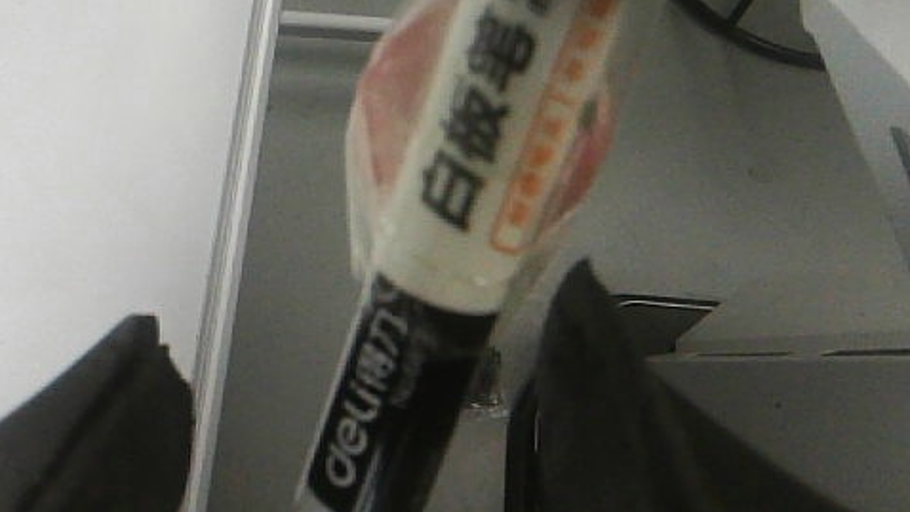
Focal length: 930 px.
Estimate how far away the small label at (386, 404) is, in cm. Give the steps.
Actual size ≈ 1.4 cm
Edges: (337, 386), (451, 429)
Size in the image = sqrt((451 - 337)^2 + (429 - 386)^2) = 122 px
Distance from the camera = focal length * actual size / size in the image = 930 * 1.4 / 122 = 10.7 cm
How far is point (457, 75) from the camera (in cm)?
9.3
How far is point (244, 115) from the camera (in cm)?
41.8
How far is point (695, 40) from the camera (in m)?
1.226
